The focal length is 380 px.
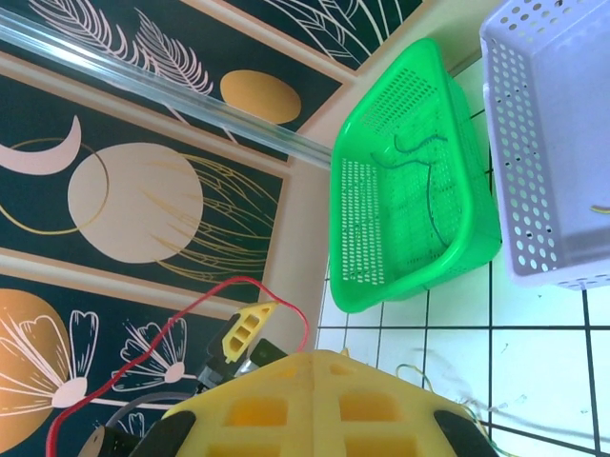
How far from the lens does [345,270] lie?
1.909 feet

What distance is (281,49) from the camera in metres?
0.665

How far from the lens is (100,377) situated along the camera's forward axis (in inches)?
26.00

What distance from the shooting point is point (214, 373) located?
0.295 m

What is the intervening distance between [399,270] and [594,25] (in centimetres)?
37.6

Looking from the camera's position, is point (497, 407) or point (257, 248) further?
point (257, 248)

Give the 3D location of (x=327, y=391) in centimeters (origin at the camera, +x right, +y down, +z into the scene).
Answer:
(0.4, 3.0, 7.0)

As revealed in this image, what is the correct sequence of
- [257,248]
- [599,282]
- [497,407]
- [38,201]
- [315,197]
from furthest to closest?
[315,197], [257,248], [38,201], [497,407], [599,282]

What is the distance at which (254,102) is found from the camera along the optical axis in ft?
2.694

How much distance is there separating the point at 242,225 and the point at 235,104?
27.1 cm

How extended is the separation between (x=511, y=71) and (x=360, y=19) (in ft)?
0.830

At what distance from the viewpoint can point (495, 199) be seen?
1.521 ft

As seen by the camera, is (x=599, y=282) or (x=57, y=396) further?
(x=57, y=396)

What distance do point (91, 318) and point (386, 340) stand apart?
1.702 feet

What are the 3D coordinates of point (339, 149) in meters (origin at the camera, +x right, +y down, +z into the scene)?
(0.065, -0.152, 0.694)

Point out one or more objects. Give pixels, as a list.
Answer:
- red cable (205,297)

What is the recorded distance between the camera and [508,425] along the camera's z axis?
0.372 m

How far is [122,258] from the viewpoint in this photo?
0.717m
